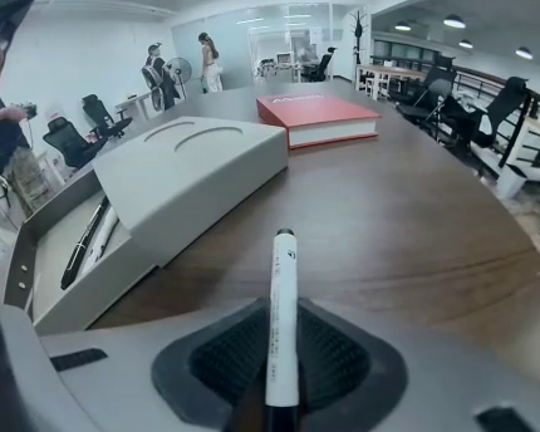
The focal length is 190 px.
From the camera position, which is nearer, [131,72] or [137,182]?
[137,182]

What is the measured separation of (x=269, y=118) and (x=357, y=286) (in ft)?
1.103

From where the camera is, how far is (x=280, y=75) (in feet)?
12.937

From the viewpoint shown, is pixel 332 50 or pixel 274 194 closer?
pixel 274 194

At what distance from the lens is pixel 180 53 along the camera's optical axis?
3989 millimetres

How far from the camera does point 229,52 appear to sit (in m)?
3.888

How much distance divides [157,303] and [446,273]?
0.216 metres

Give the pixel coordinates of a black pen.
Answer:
(81, 249)

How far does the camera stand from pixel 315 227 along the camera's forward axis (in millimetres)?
157

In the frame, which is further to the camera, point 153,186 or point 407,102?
point 407,102

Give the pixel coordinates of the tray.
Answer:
(48,269)

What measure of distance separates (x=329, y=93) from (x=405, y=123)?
1.167 feet

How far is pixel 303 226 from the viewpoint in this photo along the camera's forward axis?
0.523 feet

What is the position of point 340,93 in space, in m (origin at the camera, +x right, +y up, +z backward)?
(0.249, 0.440, -0.578)

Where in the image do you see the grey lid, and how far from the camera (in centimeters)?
(194, 173), 14.6 centimeters

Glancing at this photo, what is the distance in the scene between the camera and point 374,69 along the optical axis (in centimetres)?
209.0

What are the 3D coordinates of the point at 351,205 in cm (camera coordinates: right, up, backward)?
(7.7, 1.0, -17.1)

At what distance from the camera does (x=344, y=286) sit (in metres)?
0.117

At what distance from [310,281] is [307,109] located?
0.293 m

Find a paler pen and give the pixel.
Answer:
(101,234)

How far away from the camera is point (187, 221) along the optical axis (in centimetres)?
14.4

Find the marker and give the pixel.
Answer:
[280,294]
